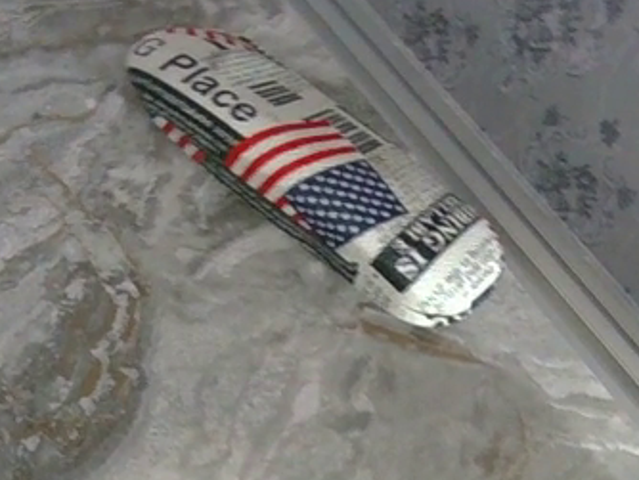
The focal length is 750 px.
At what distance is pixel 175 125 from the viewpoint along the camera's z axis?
28.8cm

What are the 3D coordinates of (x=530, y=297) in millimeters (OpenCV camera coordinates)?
(88, 24, 306)

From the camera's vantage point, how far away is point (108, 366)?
25.6cm

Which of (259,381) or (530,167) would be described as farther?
(530,167)

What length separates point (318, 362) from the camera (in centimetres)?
26.8

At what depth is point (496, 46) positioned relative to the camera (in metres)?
0.374

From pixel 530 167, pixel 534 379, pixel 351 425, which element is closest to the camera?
pixel 351 425

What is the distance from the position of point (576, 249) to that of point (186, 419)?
0.692ft

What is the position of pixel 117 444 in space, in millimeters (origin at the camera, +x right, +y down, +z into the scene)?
(-65, 66, 242)

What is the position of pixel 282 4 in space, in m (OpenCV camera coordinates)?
(-0.017, -0.111, 0.364)

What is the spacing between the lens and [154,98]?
0.283m

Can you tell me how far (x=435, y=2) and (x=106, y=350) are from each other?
25.3 cm

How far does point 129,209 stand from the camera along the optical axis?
0.952 ft

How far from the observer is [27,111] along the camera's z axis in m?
0.307

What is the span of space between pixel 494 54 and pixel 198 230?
0.184 meters

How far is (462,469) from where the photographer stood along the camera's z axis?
254 millimetres

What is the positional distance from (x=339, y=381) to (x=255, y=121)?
0.098m

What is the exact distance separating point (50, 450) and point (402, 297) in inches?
4.91

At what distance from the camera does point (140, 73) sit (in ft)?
0.934

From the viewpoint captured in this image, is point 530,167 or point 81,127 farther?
point 530,167

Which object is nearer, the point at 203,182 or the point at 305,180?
the point at 305,180

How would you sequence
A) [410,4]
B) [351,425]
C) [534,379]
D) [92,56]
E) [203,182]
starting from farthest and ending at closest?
[410,4] > [92,56] > [203,182] > [534,379] > [351,425]

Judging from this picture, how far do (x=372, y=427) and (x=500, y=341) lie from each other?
0.064m
